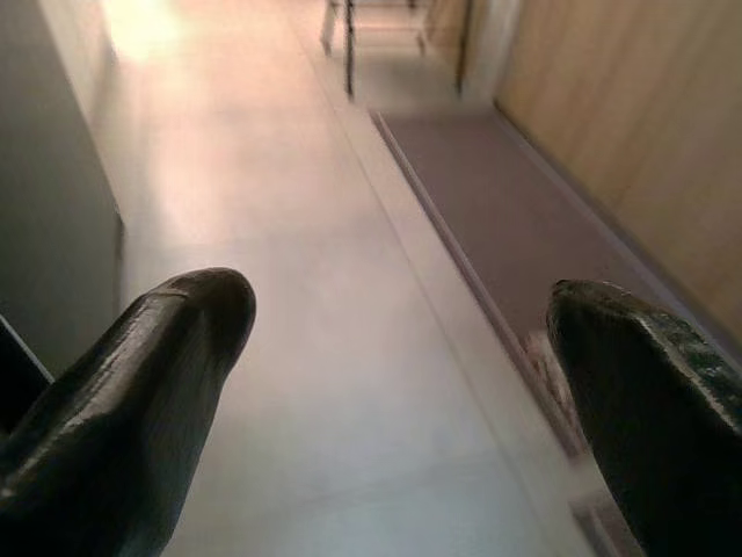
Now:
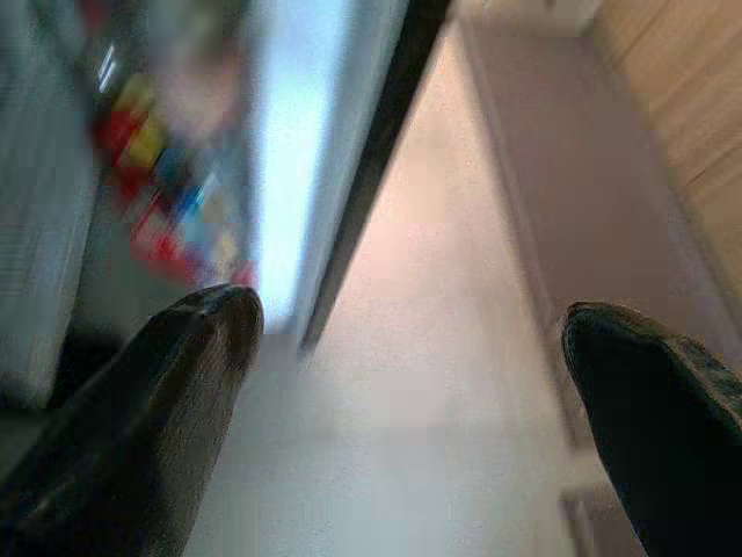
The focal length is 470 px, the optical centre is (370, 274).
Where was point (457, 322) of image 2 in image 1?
[433, 364]
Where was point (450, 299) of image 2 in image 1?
[423, 346]
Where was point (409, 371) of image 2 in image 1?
[396, 418]
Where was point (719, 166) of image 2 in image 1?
[637, 185]
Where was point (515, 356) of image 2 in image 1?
[495, 385]
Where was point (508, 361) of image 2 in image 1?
[489, 390]
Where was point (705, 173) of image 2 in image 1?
[629, 194]
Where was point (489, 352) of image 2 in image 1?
[470, 385]
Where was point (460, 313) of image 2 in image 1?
[435, 356]
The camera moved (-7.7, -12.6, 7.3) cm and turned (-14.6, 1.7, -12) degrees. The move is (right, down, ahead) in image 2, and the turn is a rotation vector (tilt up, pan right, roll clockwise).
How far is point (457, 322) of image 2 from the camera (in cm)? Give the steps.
Same point in image 1: (433, 364)
Lens distortion: small
Without the rotation = (433, 364) rotated by (14.6, -1.7, 12) degrees = (411, 253)
Disparity in y = 253 - 322 = -69 px
Pixels from centre = 253 - 274 = -21 px
Depth = (focal length * move down - pixels from centre * move ahead) / disparity = (470 * (-12.6) - (-21) * 7.3) / (-69) = (-5922 - (-153.3)) / (-69) = -5768.7 / (-69) = 83.6 cm
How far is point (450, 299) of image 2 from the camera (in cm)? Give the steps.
Same point in image 1: (423, 346)
Lens distortion: small
Without the rotation = (423, 346) rotated by (14.6, -1.7, 12) degrees = (405, 234)
Disparity in y = 234 - 299 = -65 px
Pixels from centre = 234 - 274 = -40 px
Depth = (focal length * move down - pixels from centre * move ahead) / disparity = (470 * (-12.6) - (-40) * 7.3) / (-65) = (-5922 - (-292)) / (-65) = -5630 / (-65) = 86.6 cm
